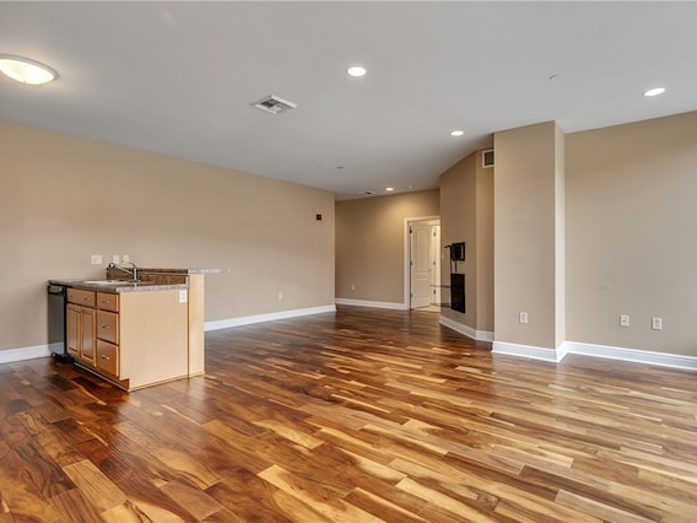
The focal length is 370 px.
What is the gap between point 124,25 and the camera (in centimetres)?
235

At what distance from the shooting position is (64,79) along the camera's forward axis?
10.0ft

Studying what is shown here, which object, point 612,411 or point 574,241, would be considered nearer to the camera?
point 612,411

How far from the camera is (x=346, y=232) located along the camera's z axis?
915 centimetres

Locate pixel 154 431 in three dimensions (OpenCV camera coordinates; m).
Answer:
(-1.25, 1.09, 2.41)

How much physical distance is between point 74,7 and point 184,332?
258cm

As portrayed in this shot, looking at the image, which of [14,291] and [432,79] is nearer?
[432,79]

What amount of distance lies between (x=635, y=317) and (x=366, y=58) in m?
3.88

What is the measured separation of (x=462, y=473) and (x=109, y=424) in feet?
7.49

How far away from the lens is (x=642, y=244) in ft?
12.8

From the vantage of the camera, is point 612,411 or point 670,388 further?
point 670,388

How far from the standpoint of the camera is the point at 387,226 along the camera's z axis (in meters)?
8.43

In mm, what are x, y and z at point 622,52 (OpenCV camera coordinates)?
(1960, -1493, 2572)

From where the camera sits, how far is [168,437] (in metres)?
2.33

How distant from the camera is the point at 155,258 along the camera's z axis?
5.19 metres

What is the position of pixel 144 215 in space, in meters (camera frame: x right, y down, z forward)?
(-2.78, -0.63, 5.10)

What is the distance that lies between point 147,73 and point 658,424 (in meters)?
4.52

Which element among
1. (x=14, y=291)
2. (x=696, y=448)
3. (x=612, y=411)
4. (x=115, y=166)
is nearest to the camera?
(x=696, y=448)

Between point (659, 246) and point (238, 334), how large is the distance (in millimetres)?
5364

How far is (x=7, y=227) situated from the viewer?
4.05 m

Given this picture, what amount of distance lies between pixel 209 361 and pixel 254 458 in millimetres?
2258

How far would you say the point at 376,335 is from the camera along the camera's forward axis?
17.7 ft

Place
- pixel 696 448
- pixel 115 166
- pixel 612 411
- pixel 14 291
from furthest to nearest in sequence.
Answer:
pixel 115 166 > pixel 14 291 > pixel 612 411 > pixel 696 448
